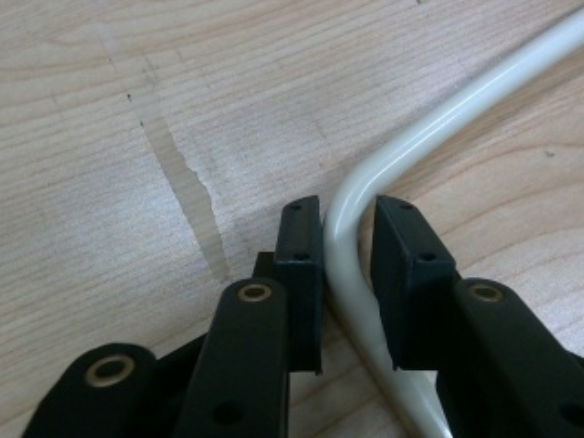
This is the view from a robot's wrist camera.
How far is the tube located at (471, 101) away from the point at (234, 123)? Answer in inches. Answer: about 2.8 inches
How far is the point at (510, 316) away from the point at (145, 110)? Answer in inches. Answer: about 4.4 inches
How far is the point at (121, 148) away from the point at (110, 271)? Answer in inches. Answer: about 1.4 inches
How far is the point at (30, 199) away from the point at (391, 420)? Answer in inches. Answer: about 4.6 inches
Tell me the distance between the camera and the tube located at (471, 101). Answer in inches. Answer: about 4.5 inches
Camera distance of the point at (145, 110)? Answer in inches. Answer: about 4.9 inches
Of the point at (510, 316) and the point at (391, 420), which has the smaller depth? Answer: the point at (510, 316)
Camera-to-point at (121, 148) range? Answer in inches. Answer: about 4.8 inches
